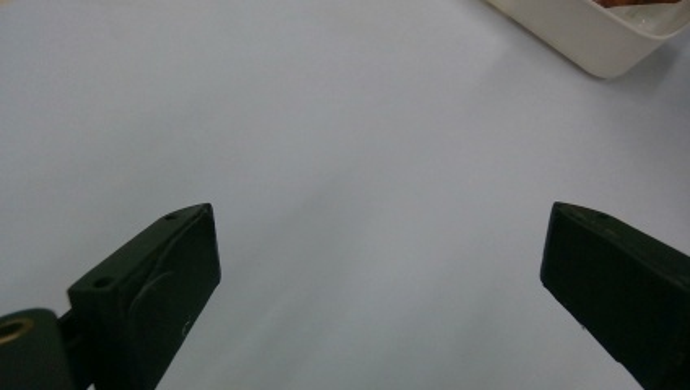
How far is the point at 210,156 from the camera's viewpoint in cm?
20.4

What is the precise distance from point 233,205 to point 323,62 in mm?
128

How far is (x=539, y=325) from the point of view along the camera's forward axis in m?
0.192

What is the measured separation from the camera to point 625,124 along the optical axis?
11.11 inches

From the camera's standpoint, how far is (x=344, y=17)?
0.283 m

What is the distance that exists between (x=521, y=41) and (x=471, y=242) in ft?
0.685

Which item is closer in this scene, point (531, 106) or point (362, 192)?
point (362, 192)

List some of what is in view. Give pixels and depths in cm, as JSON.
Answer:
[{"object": "tray", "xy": [586, 38], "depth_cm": 27.6}]

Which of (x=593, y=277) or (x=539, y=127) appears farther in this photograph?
(x=539, y=127)

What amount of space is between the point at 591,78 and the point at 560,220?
0.941 ft

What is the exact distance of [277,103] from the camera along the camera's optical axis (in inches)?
9.08

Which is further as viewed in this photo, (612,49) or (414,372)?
(612,49)

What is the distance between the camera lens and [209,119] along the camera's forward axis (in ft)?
0.707

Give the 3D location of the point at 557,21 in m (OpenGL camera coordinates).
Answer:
(0.172, 0.141, -0.284)

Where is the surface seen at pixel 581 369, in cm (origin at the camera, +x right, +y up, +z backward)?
(12.5, -9.2, -18.5)

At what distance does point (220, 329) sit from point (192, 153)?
0.326 feet

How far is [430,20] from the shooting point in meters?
0.301

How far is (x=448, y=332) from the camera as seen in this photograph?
0.181 meters
